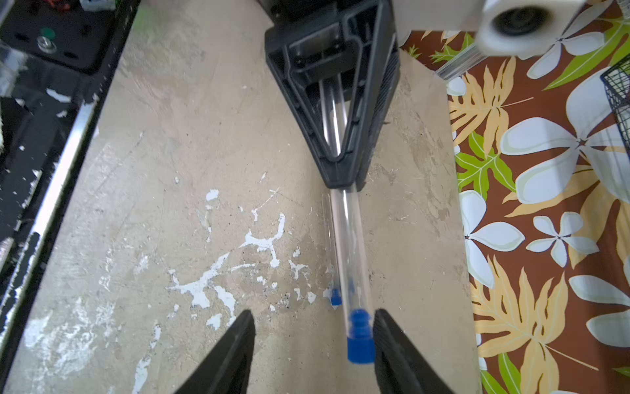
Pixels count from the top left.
Query: With a gradient filter shading the lower part of the frame, which of the test tube seen at x=344, y=197 or the blue stopper seen at x=362, y=352 receives heavier shading?
Result: the blue stopper
Query: Suppose the wrist-camera picture is spun 180 degrees. Of the test tube seen at x=344, y=197 or the blue stopper seen at x=362, y=352, which ends up closer to the image's top?
Result: the blue stopper
